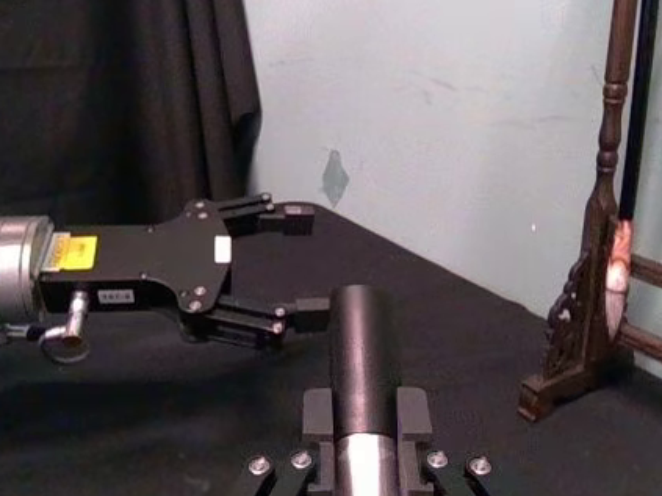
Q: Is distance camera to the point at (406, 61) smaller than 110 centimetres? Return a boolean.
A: True
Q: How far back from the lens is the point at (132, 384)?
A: 44.8 centimetres
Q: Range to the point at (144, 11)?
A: 87.1 centimetres
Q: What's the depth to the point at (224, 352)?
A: 48.3 centimetres
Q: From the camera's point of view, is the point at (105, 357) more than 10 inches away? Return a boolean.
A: True
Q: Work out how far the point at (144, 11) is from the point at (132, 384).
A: 62.2 centimetres
